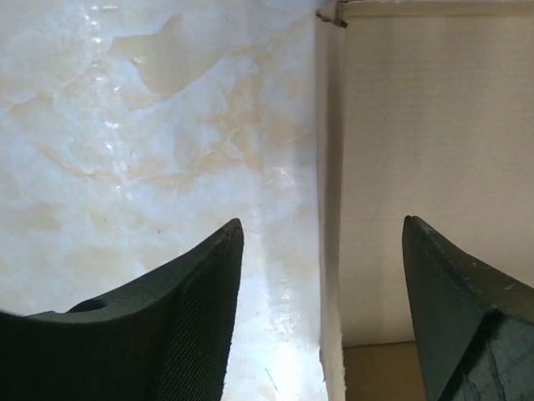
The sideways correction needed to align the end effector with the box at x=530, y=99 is 4 in right.
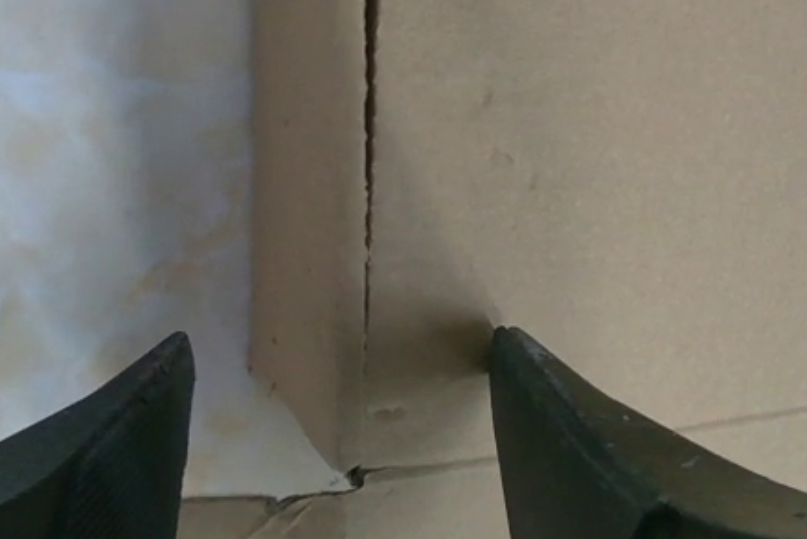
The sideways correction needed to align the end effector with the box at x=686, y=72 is 3 in right.
